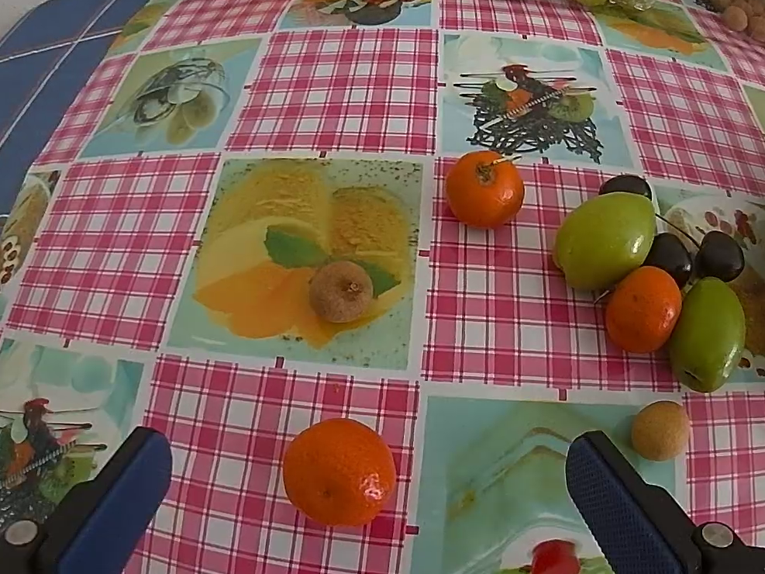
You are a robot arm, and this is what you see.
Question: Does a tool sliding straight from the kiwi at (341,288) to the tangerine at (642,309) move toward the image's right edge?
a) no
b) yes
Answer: b

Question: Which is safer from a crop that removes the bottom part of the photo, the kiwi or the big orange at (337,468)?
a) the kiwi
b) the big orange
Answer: a

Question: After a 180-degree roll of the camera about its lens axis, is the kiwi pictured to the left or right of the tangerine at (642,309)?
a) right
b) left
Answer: a

